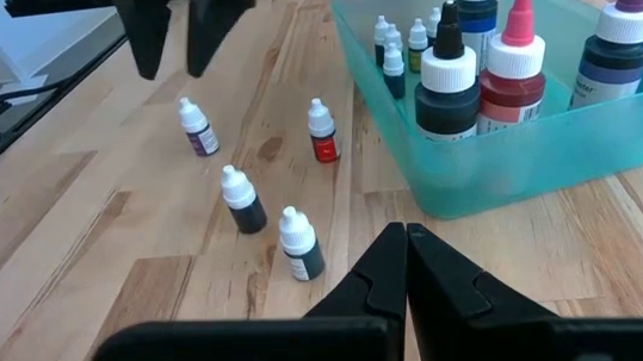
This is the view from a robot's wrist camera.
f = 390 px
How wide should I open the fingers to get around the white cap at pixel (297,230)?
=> 1.6 centimetres
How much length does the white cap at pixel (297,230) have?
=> 2.4 centimetres
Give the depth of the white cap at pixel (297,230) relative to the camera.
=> 19.6 centimetres
